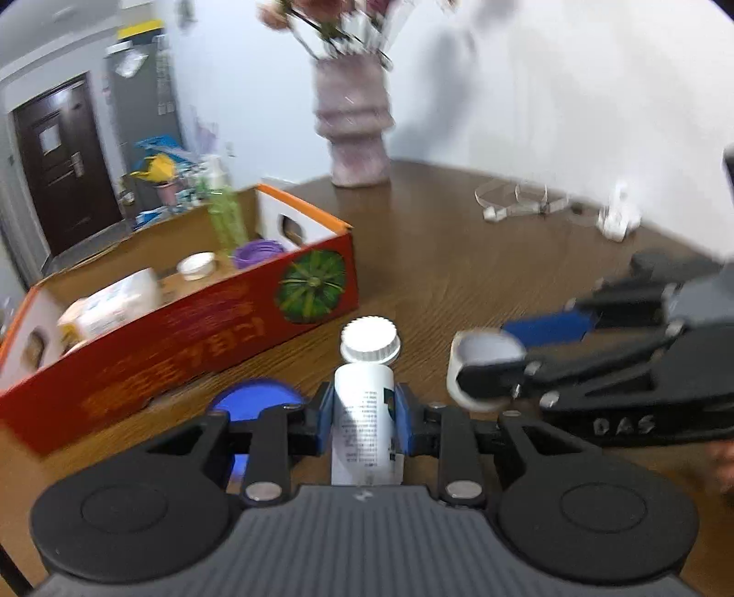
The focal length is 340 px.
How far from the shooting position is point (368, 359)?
8.73 inches

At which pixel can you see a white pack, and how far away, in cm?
(119,303), 26.0 cm

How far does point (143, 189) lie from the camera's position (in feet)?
7.652

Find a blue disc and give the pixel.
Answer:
(257, 400)

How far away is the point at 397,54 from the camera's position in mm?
616

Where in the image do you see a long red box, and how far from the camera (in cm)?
(184, 331), 20.5 cm

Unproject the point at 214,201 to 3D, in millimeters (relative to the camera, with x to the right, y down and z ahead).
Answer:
(-173, -119, 352)

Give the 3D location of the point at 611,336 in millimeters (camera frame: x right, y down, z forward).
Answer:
(198, 25, 224)

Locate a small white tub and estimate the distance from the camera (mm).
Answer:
(197,265), 356 mm

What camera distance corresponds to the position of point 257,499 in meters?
0.054

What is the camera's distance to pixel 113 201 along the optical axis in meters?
3.377

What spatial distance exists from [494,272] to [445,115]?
471 millimetres

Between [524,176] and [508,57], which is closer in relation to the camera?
[508,57]

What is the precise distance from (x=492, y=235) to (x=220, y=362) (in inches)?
12.73

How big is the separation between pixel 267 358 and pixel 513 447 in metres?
0.207

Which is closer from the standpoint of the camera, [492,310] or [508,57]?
[492,310]

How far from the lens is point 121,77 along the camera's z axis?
173.6 centimetres

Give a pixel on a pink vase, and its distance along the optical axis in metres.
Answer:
(356, 133), 0.518 metres

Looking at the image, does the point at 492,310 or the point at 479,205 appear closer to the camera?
the point at 492,310

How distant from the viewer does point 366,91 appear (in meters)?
0.478

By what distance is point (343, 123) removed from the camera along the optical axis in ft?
1.667

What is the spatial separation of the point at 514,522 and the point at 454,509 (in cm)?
1.2

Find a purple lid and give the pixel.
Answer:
[258,253]
